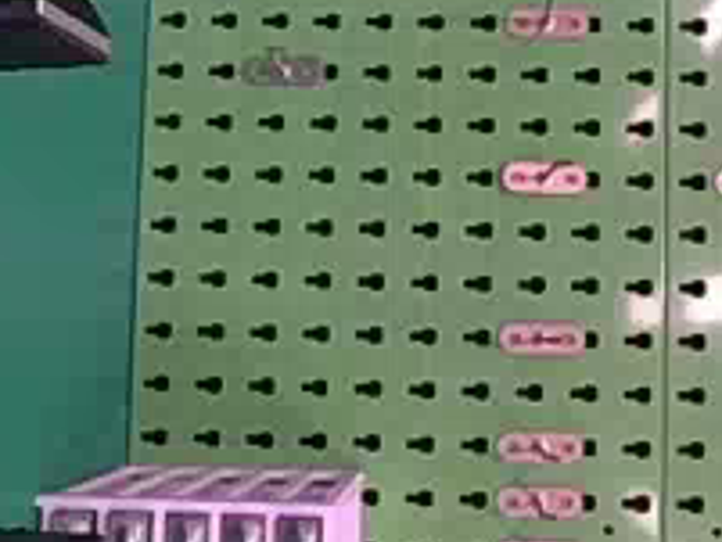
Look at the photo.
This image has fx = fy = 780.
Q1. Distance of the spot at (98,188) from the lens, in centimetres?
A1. About 68 cm.

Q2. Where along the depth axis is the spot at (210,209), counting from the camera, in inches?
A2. About 29 in.

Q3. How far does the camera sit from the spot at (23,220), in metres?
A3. About 0.57 m.

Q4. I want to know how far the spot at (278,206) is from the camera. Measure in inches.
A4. About 29 in.

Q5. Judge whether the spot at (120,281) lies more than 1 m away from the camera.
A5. No.

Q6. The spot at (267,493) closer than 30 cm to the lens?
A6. No.

